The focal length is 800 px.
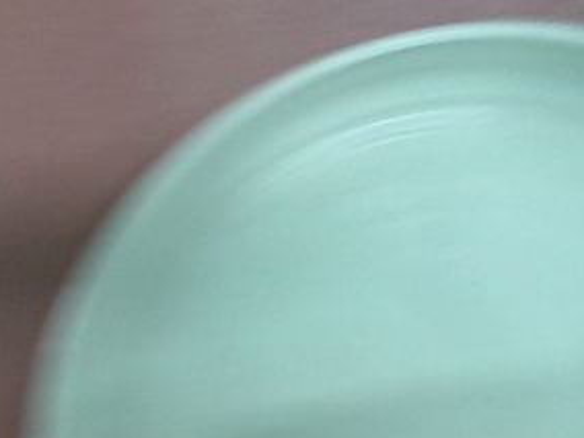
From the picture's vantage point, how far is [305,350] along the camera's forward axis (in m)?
0.192

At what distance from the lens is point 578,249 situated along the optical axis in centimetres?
19.2

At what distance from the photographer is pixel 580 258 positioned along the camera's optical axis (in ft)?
0.632

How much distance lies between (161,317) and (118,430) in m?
0.029

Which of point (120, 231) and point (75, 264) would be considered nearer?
point (120, 231)

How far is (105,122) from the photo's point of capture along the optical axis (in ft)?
0.617

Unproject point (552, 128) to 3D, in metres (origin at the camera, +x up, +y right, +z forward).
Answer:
(0.020, 0.059, 0.186)

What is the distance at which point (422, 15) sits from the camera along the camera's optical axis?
189 mm

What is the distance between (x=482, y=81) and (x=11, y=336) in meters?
0.126

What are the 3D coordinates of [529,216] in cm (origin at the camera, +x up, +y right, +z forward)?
(0.0, 5.6, 19.1)

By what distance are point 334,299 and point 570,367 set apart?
0.201 feet

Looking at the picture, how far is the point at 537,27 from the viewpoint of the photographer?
0.542 feet

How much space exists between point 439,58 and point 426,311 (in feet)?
0.196

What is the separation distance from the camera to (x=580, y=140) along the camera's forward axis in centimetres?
18.7

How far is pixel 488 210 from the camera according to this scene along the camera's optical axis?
0.624 feet

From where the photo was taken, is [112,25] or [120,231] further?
[112,25]

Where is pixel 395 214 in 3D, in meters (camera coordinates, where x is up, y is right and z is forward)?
(0.001, 0.024, 0.189)

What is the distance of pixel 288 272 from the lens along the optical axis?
0.621ft

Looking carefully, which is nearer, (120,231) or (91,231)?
(120,231)

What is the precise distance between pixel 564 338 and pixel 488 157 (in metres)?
0.049

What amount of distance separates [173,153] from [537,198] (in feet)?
0.283
